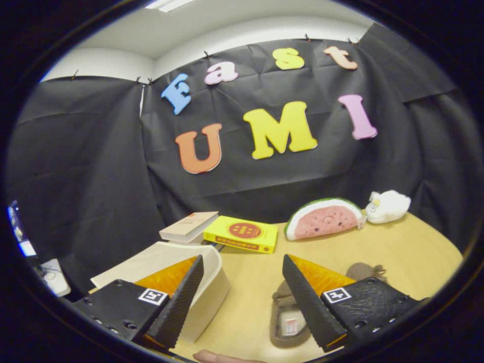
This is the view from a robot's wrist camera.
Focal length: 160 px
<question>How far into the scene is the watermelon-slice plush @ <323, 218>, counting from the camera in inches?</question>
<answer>19.7 inches</answer>
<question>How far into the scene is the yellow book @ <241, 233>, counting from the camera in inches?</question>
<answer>21.9 inches</answer>
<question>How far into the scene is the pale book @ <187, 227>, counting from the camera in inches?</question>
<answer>24.3 inches</answer>
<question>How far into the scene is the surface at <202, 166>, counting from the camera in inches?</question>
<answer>38.1 inches</answer>
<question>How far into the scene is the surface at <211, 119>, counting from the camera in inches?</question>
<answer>36.3 inches</answer>
